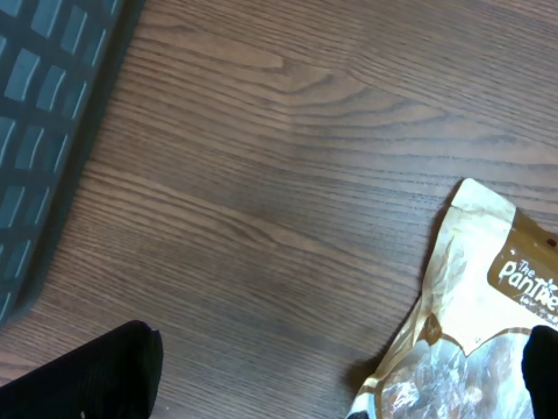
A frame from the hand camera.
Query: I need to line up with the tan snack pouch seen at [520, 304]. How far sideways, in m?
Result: 0.127 meters to the right
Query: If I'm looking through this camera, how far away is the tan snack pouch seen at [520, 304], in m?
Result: 0.258 meters
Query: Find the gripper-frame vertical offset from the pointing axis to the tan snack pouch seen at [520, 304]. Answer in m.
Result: 0.099 meters down
